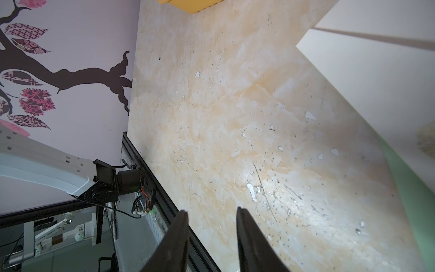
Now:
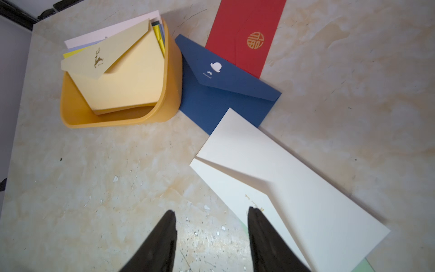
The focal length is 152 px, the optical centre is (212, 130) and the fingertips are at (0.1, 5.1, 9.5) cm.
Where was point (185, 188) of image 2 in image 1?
[278, 85]
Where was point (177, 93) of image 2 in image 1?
out of view
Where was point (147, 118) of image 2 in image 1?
out of view
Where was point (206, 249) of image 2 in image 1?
[292, 172]
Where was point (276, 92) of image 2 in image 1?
out of view
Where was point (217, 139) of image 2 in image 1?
out of view
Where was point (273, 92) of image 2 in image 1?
out of view
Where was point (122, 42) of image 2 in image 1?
out of view
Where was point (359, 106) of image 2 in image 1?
out of view
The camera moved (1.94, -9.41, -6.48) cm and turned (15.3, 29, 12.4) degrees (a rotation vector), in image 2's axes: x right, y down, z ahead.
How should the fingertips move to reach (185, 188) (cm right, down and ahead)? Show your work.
Match in image 1: (278, 85)
Lens distortion: small, but non-square pixels can throw off triangulation
Depth ~ 25.7 cm
Right of the camera ~ -4.6 cm
Down from the camera ~ 9.1 cm
From the fingertips = (right, down, depth) - fingertips = (-4.6, 9.1, 25.7) - (0.1, 5.1, 9.5) = (-4.7, 4.0, 16.2) cm
If I closed now, would that point be between the fingertips? no
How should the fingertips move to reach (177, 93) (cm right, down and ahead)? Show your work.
Match in image 1: out of view, so can't triangulate
Depth ~ 24.9 cm
Right of the camera ~ -5.7 cm
Down from the camera ~ -5.8 cm
From the fingertips = (right, down, depth) - fingertips = (-5.7, -5.8, 24.9) - (0.1, 5.1, 9.5) = (-5.8, -10.9, 15.4) cm
If I closed now, would that point be between the fingertips? no
